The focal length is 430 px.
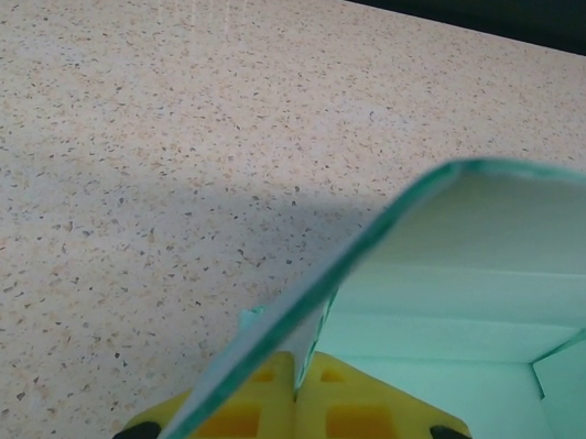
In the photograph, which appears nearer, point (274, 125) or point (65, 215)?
point (65, 215)

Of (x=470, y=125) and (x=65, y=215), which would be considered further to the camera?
(x=470, y=125)

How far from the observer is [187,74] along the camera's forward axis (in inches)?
12.06

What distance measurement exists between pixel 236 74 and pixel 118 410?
0.784 ft

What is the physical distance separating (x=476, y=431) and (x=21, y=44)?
35.5 centimetres

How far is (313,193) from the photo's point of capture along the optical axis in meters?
0.26

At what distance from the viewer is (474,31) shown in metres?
0.45

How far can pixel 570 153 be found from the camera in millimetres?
341

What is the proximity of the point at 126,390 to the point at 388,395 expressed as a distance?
5.36 inches

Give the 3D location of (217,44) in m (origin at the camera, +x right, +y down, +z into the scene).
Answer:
(-0.059, -0.138, 0.336)

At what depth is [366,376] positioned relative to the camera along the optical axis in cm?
7.9

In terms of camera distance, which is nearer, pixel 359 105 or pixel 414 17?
pixel 359 105

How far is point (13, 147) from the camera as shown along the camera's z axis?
23.5 cm

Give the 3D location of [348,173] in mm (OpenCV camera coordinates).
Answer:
(36, -30, 276)

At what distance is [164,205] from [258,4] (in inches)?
9.77

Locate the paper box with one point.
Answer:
[486, 255]

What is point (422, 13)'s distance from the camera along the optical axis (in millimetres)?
464

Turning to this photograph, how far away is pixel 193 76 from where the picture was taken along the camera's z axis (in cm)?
30.6
